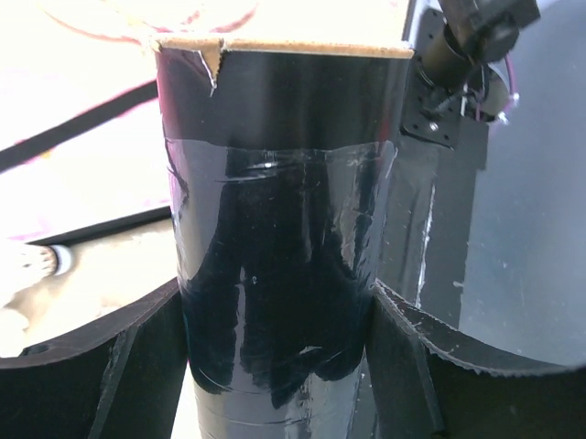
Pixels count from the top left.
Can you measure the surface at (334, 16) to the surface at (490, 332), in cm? 41.7
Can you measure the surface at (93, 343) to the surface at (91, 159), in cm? 29.7
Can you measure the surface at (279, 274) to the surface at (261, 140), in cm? 3.3
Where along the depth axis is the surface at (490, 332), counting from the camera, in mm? 370
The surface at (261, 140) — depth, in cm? 7.5
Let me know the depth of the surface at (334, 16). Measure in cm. 45.1
